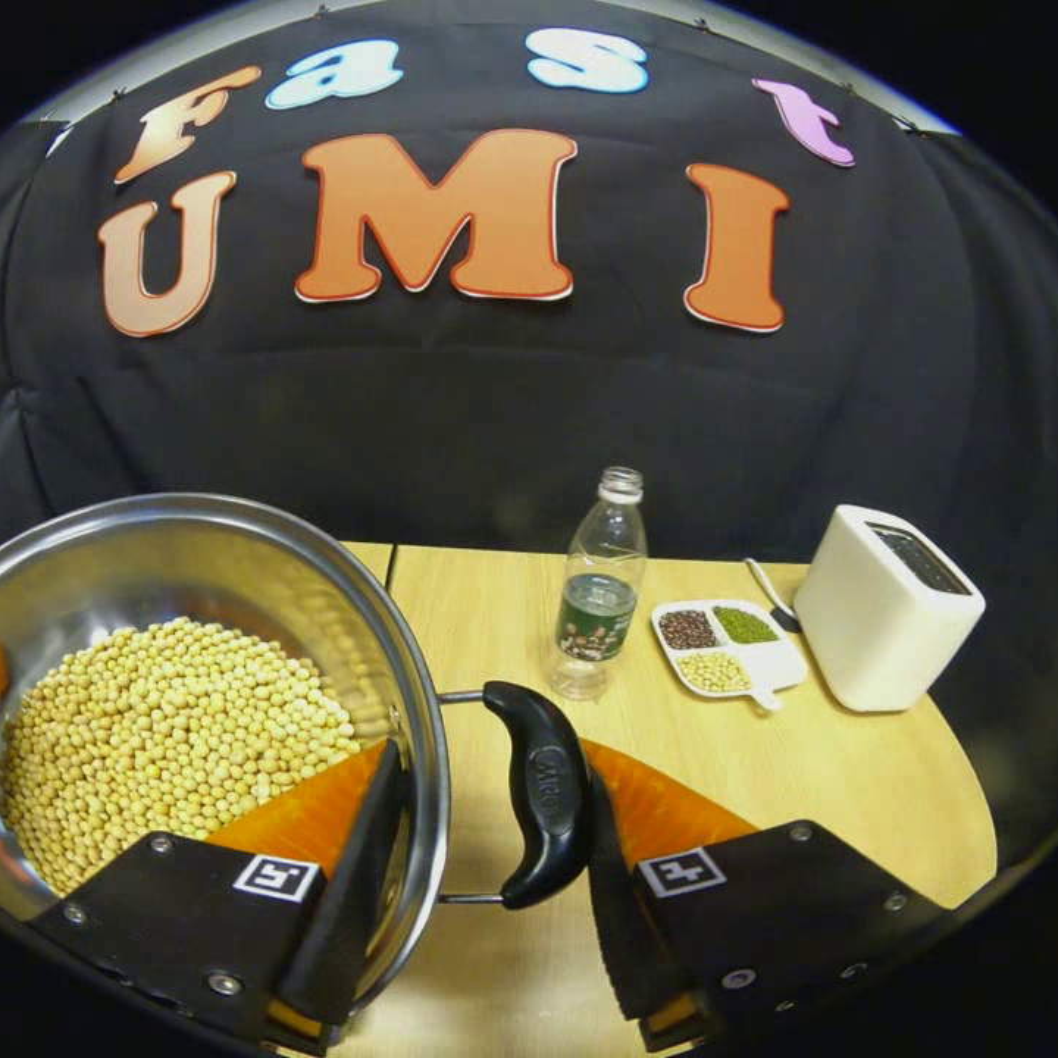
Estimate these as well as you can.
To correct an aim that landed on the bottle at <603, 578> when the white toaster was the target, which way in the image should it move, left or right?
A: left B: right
B
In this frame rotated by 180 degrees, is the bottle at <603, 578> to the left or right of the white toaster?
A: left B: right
B
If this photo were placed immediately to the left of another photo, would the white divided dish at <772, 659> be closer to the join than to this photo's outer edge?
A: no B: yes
B
